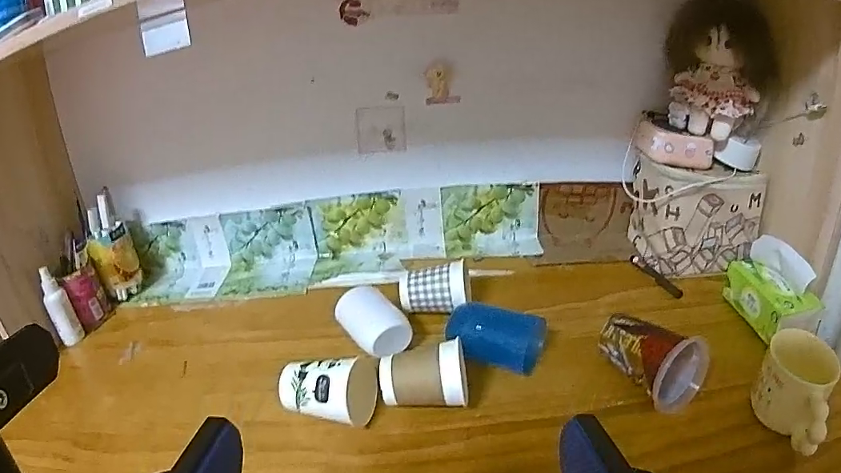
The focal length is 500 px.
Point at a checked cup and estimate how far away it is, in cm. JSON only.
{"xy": [434, 286], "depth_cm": 60.9}
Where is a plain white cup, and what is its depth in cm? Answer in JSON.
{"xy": [374, 319], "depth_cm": 56.5}
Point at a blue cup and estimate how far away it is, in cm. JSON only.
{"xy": [496, 338], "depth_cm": 52.0}
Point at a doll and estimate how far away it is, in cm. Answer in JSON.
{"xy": [715, 89], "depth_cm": 54.0}
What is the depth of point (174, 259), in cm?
81.1
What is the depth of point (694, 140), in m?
0.580
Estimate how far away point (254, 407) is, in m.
0.528
